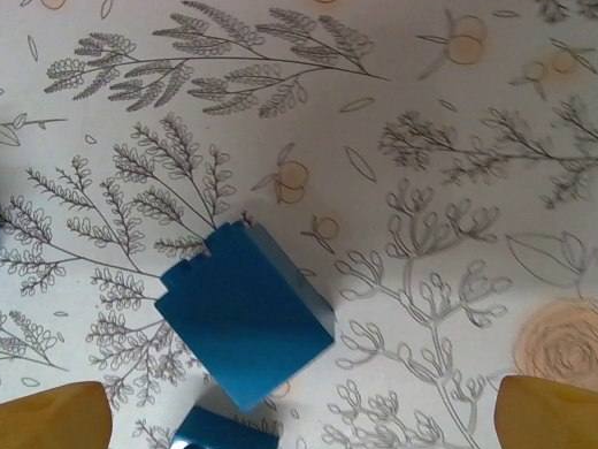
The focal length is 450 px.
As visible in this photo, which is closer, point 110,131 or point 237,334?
point 237,334

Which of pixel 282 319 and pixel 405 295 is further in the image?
pixel 405 295

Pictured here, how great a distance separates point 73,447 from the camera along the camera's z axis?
3.12 inches

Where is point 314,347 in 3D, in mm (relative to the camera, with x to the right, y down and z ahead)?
(4, 32, 116)

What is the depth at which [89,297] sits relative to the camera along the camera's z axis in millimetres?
152

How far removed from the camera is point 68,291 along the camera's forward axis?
15.3cm

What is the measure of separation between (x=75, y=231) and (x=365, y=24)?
11.7cm

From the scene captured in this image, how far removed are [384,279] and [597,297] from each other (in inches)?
2.65

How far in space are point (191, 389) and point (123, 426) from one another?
0.092ft

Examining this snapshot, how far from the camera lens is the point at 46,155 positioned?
0.495 feet

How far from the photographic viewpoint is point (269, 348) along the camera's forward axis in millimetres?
116

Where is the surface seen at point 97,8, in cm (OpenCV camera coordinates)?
(-6.6, -7.1, 14.7)

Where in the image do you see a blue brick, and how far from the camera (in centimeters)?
(245, 328), 11.6 centimeters

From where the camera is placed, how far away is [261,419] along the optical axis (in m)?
0.15

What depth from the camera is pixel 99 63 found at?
148mm

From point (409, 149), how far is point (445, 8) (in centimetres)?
4.5

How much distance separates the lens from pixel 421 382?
146mm

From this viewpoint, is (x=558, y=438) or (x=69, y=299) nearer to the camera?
(x=558, y=438)
